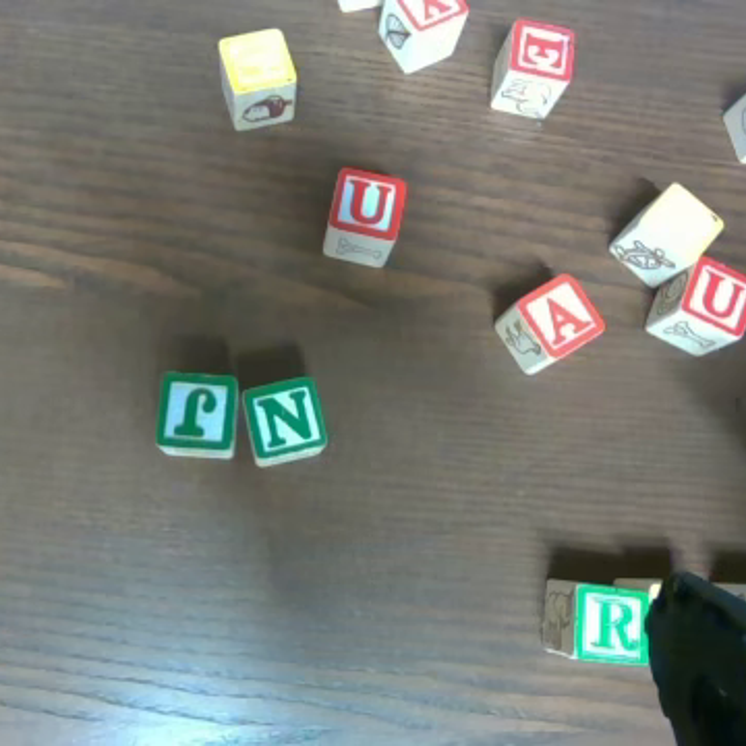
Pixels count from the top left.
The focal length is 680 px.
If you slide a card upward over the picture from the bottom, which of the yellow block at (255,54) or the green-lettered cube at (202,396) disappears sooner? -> the green-lettered cube
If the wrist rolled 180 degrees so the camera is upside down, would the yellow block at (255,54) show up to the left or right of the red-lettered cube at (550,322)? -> right
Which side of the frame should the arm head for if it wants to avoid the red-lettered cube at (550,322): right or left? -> left
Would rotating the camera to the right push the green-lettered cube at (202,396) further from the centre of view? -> yes
